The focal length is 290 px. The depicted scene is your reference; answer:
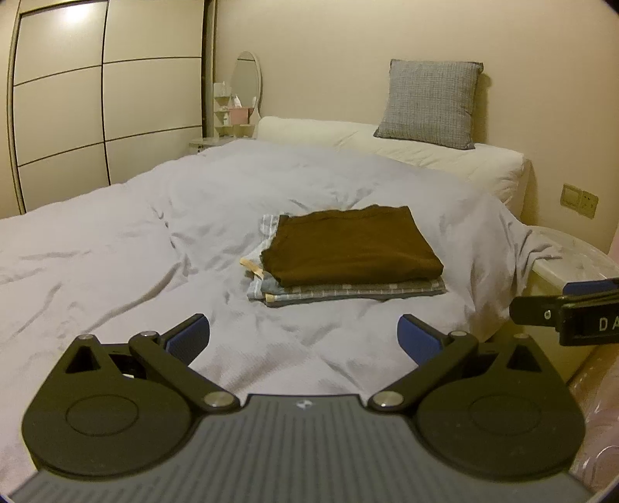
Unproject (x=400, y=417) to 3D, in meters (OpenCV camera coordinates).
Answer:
(0.021, 0.037, 0.053)

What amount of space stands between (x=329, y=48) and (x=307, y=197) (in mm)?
1248

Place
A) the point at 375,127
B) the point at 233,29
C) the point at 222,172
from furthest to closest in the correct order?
the point at 233,29 > the point at 375,127 > the point at 222,172

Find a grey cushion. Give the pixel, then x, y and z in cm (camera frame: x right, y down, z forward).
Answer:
[430,104], at (51.0, -59.7, 100.0)

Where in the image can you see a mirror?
(246, 81)

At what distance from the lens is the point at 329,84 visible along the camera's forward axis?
1.514m

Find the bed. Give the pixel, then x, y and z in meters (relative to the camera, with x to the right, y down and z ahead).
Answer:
(116,251), at (-0.451, 0.005, 0.579)

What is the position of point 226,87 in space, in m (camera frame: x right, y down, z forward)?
(-0.671, -1.359, 2.073)

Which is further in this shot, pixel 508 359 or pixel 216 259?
pixel 216 259

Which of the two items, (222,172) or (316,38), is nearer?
(222,172)

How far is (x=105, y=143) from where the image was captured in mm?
1708

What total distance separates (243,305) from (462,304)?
38.1 centimetres

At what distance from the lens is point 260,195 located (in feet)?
2.440

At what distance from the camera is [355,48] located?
4.284 feet

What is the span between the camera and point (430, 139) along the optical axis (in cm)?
103.4

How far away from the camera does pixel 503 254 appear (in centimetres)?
62.5

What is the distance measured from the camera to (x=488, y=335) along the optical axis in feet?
1.864

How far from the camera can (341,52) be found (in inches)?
54.30

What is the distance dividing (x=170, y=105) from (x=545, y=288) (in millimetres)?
2684

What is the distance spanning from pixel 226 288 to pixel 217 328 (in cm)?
11.3

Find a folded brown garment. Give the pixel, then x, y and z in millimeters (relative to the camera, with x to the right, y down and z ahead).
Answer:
[352,247], at (84, -3, 520)
